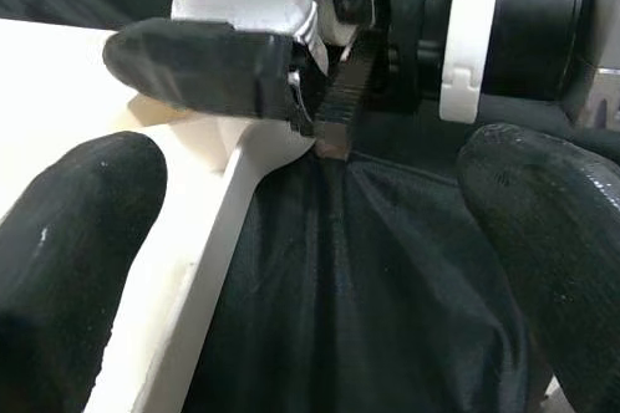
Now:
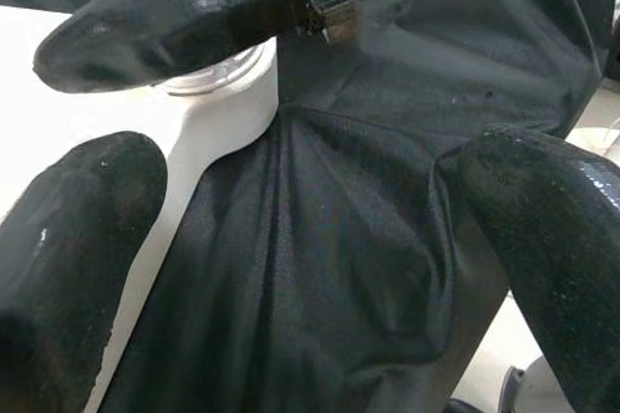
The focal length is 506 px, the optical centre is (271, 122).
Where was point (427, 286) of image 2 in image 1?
[500, 361]
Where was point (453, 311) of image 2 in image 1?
[527, 387]
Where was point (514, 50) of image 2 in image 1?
hidden
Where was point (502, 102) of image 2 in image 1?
hidden
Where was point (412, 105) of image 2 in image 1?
hidden
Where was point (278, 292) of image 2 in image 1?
[342, 365]
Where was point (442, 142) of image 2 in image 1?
hidden
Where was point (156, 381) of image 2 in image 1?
out of view
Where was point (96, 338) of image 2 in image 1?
on the gripper
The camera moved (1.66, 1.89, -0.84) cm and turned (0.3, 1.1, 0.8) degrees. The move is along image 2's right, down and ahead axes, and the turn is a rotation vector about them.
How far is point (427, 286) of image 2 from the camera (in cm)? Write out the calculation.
In image 1: (500, 361)
Lens distortion: small
With the camera's turn undone = (500, 361) rotated by (-0.3, -1.1, -0.8) degrees = (492, 359)
Shift in y = 359 - 286 = 73 px
Pixels from centre = 359 - 122 = 237 px
Depth = (focal length * move down - pixels from centre * move ahead) / shift = (506 * 1.89 - 237 * (-0.84)) / 73 = (956.34 - (-199.08)) / 73 = 1155.42 / 73 = 15.8 cm
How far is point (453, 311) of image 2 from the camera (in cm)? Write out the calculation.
In image 1: (527, 387)
Lens distortion: small
With the camera's turn undone = (527, 387) rotated by (-0.3, -1.1, -0.8) degrees = (519, 384)
Shift in y = 384 - 311 = 73 px
Pixels from centre = 384 - 122 = 262 px
Depth = (focal length * move down - pixels from centre * move ahead) / shift = (506 * 1.89 - 262 * (-0.84)) / 73 = (956.34 - (-220.08)) / 73 = 1176.42 / 73 = 16.1 cm
